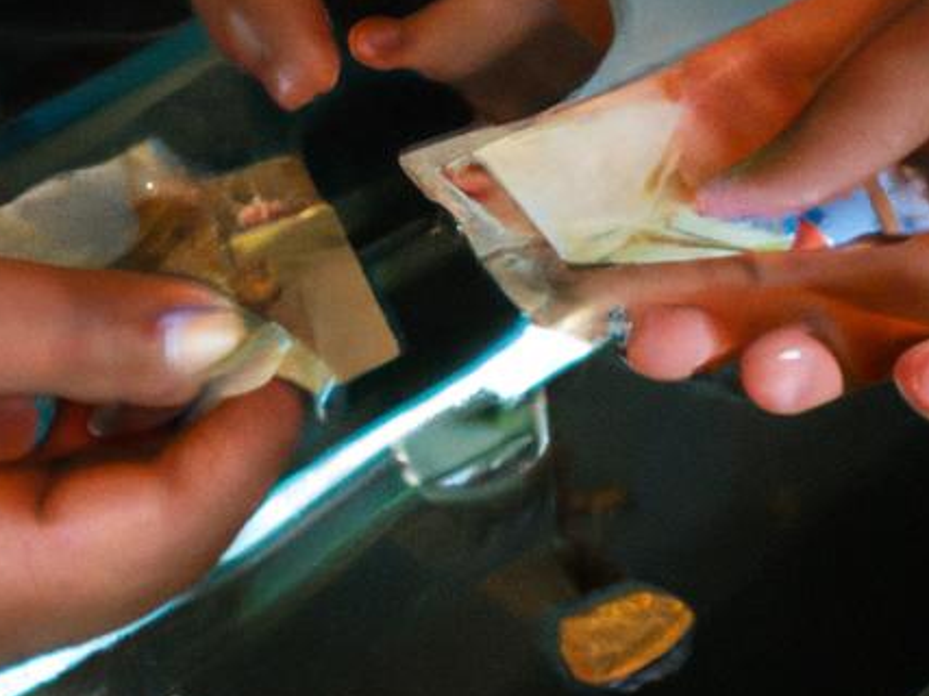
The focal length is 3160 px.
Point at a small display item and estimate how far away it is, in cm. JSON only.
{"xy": [623, 638], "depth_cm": 60.3}
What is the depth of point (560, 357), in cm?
64.3
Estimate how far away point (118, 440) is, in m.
0.588
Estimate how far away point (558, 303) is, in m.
0.640
